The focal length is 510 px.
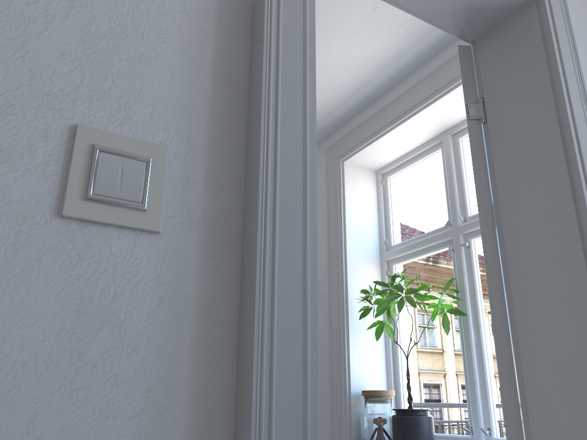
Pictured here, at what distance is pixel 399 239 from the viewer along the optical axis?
3509mm

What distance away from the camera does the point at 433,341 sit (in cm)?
308

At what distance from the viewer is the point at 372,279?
346 cm

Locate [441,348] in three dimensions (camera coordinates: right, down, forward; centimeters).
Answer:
(87, 74, 301)

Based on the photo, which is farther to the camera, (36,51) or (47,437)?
(36,51)

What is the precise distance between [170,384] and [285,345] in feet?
0.50

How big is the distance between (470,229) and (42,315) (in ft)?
8.78

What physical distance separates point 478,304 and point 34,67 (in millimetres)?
2626

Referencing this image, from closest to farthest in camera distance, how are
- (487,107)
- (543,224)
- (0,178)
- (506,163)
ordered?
(0,178), (543,224), (506,163), (487,107)

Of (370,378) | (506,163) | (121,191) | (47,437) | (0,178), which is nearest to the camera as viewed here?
(47,437)

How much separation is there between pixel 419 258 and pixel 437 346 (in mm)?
576

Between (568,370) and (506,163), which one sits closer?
(568,370)

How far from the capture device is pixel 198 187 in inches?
28.8

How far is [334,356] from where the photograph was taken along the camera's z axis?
329cm

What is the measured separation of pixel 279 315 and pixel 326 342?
2820 millimetres

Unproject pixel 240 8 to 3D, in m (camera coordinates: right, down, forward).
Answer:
(-0.09, -0.37, 0.87)

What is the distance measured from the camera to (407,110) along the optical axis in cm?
308

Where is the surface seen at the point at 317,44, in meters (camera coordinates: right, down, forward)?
(0.13, -1.02, 2.88)

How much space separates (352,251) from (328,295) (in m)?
0.34

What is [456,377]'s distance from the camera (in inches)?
113

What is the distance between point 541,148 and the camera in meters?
1.31

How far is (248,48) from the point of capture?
33.7 inches

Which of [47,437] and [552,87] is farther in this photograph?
[552,87]
